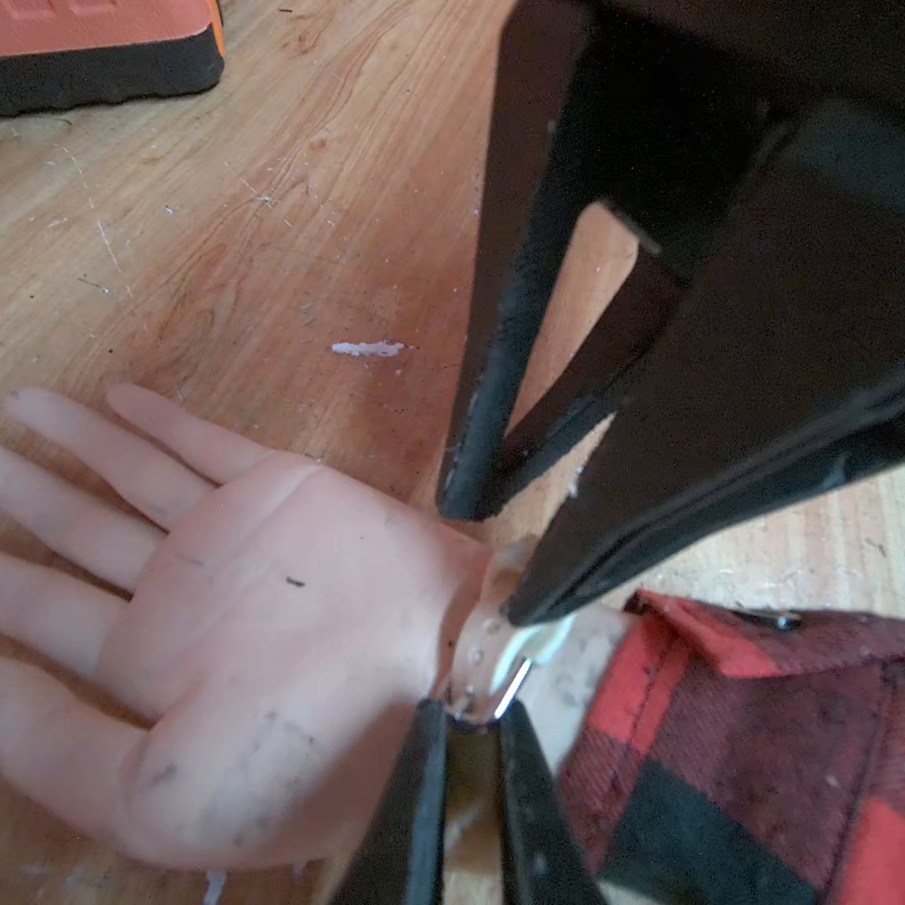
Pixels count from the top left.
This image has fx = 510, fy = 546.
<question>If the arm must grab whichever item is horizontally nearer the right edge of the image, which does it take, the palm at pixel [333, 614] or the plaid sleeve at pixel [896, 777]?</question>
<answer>the plaid sleeve</answer>
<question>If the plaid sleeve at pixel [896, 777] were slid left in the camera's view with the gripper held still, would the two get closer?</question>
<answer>yes</answer>
